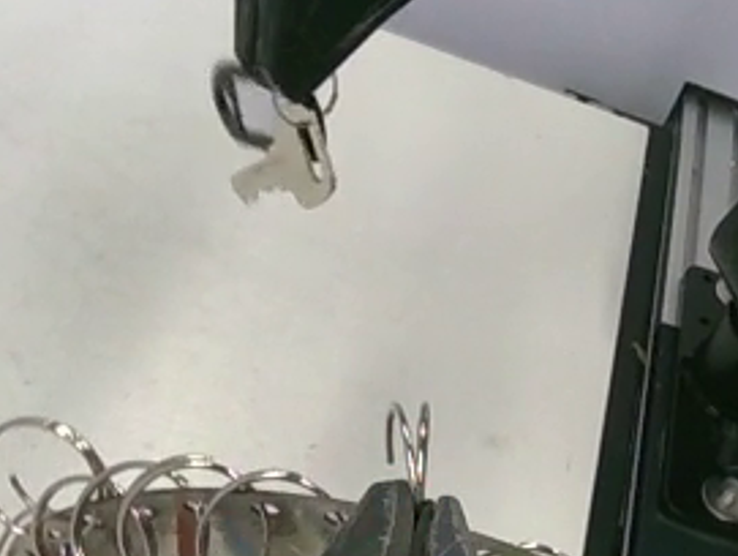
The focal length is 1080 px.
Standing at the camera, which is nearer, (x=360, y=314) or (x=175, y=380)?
(x=175, y=380)

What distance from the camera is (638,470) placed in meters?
0.572

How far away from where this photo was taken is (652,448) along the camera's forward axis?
1.913 ft

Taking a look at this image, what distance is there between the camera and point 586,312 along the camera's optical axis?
64.8 cm

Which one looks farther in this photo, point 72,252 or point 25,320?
point 72,252

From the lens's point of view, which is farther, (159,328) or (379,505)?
(159,328)

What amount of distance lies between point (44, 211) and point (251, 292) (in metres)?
0.123

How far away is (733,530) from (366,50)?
0.421m

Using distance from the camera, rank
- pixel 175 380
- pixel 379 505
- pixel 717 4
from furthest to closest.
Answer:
1. pixel 717 4
2. pixel 175 380
3. pixel 379 505

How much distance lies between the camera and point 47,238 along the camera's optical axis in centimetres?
59.9

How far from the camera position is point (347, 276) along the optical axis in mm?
626

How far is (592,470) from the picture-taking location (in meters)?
0.567

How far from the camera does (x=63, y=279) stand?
58.2 cm

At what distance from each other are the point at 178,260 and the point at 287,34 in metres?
0.383

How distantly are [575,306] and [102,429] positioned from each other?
290 mm

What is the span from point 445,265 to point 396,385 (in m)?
0.101

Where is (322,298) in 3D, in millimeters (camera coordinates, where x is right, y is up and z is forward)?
(-25, -12, 611)

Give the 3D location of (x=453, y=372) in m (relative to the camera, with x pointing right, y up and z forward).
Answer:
(0.047, -0.053, 0.594)

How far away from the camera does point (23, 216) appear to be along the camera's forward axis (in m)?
0.606

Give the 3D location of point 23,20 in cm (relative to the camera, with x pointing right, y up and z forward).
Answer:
(-22.0, 16.3, 72.1)

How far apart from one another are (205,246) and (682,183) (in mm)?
346

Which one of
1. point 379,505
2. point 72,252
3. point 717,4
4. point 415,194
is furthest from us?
point 717,4

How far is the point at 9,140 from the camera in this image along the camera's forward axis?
2.114ft
